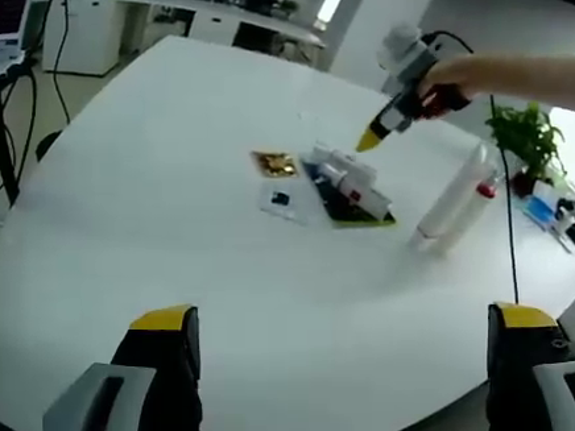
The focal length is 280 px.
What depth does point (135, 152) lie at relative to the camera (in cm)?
33.7

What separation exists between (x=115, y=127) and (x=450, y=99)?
0.496m

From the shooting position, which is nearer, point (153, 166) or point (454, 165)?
point (153, 166)

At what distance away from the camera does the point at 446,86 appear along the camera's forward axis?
297 millimetres

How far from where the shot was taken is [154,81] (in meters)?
0.515

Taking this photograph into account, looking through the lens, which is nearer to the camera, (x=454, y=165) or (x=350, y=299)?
(x=350, y=299)

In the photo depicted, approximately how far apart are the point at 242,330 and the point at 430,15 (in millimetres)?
3942

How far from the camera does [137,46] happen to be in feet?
8.274

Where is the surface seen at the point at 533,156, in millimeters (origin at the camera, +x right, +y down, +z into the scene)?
(929, -210, 739)

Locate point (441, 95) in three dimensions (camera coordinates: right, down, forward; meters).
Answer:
(0.206, -0.163, 0.312)

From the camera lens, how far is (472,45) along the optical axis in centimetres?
209.2

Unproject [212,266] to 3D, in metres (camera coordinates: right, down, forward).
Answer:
(-0.073, 0.050, 0.261)

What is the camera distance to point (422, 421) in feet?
0.608

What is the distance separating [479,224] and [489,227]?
4.4 cm

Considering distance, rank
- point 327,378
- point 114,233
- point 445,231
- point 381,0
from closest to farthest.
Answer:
point 327,378 < point 114,233 < point 445,231 < point 381,0

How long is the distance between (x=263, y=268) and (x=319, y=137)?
0.355 metres

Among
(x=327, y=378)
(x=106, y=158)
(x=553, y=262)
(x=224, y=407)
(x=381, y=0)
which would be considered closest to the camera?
(x=224, y=407)

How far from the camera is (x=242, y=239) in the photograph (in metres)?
0.299

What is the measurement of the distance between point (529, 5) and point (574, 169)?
1.794 metres

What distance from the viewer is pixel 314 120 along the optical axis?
608 mm

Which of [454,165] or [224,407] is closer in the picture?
[224,407]

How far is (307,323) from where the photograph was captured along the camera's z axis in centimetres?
24.6

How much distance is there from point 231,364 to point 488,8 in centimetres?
360.0
